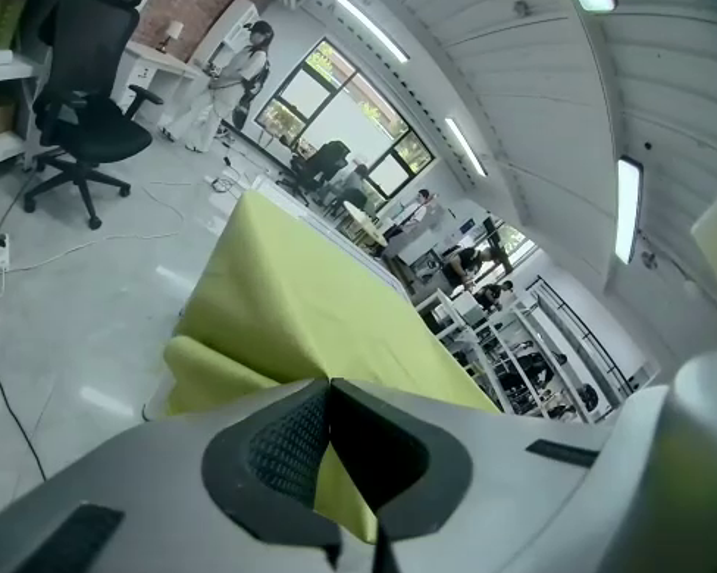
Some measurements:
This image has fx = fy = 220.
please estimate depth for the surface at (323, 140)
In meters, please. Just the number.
4.70
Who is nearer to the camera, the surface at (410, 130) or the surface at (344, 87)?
surface at (344, 87)
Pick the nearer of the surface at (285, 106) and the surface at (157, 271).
surface at (157, 271)
